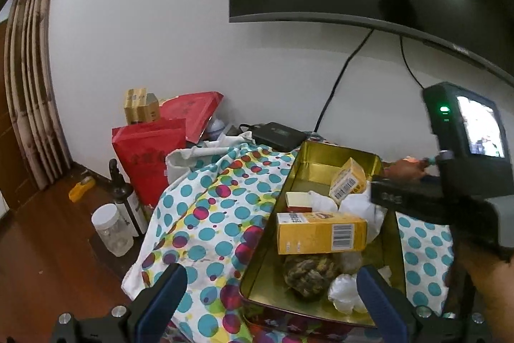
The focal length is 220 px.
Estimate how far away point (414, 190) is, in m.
0.135
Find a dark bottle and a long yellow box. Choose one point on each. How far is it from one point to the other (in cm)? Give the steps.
Dark bottle: pixel (126, 200), depth: about 39.8 cm
Long yellow box: pixel (307, 232), depth: about 20.1 cm
Offset in the image plane: about 34.3 cm
Depth offset = 39.8 - 20.1 = 19.7 cm
Distance = sqrt(offset in the image plane^2 + depth offset^2) = sqrt(34.3^2 + 19.7^2) = 39.6 cm
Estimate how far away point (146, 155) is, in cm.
39.4
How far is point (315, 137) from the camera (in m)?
0.538
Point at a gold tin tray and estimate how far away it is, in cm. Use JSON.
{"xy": [311, 167], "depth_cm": 43.2}
